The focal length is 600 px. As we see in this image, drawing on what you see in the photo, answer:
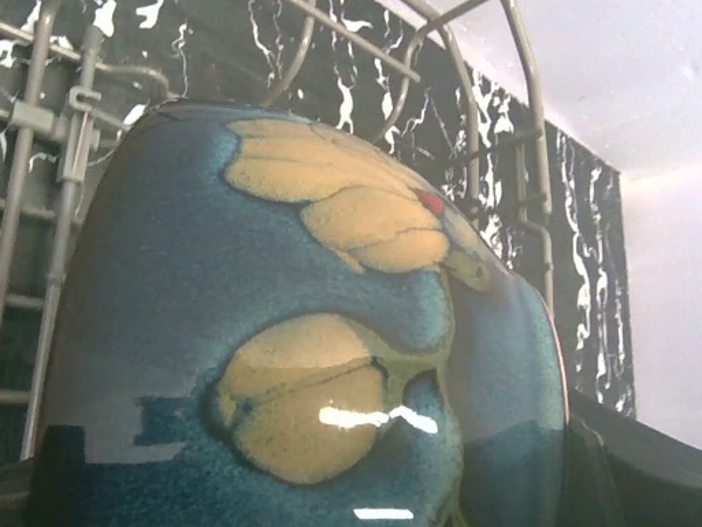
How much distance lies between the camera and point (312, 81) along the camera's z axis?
30.0cm

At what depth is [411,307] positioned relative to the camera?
0.250ft

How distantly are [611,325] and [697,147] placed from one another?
0.185 meters

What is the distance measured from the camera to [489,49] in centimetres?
39.9

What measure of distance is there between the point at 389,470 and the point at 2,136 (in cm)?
18.4

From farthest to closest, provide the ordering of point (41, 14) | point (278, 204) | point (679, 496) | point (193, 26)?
1. point (193, 26)
2. point (41, 14)
3. point (278, 204)
4. point (679, 496)

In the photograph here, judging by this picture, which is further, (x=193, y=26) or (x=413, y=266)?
(x=193, y=26)

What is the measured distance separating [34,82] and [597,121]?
0.434m

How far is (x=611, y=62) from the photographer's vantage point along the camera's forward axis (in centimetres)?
41.6

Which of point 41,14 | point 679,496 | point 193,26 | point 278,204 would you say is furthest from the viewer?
point 193,26

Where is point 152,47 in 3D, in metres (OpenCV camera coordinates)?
(-0.077, -0.085, 0.239)

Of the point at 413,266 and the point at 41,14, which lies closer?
the point at 413,266

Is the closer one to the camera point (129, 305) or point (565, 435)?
point (129, 305)

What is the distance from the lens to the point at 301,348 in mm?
69

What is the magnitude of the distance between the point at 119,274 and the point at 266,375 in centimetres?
2.0

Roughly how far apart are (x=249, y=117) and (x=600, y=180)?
20.65 inches

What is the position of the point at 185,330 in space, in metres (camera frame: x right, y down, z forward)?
(-0.018, 0.007, 0.066)

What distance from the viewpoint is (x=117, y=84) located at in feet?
0.739

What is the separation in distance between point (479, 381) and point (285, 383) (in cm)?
2.8

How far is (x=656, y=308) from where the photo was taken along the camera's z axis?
0.570 metres

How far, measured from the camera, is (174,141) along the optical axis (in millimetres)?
79

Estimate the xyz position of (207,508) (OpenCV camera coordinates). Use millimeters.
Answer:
(-15, 26, 62)

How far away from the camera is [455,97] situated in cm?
39.1
